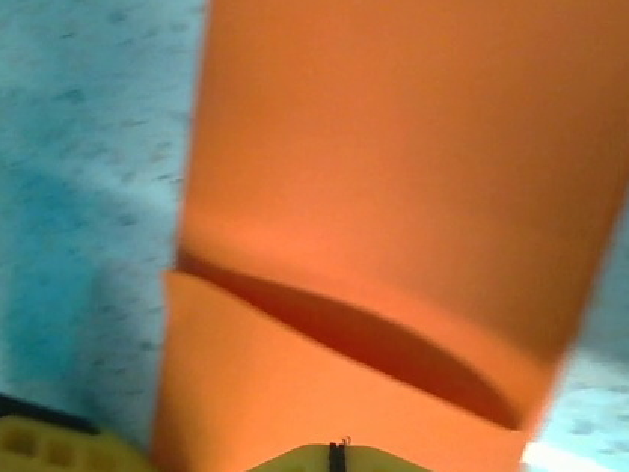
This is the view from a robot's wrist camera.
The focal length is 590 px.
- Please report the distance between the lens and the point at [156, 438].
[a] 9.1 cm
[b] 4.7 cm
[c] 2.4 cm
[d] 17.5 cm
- [d] 17.5 cm
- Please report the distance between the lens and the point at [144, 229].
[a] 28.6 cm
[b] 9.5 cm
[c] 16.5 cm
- [c] 16.5 cm
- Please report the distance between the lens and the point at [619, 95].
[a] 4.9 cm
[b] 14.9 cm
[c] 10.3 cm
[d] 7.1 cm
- [c] 10.3 cm
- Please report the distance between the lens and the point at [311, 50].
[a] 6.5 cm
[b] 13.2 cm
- [b] 13.2 cm
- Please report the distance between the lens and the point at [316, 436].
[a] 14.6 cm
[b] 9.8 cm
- [a] 14.6 cm
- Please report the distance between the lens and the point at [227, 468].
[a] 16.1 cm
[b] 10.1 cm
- [a] 16.1 cm
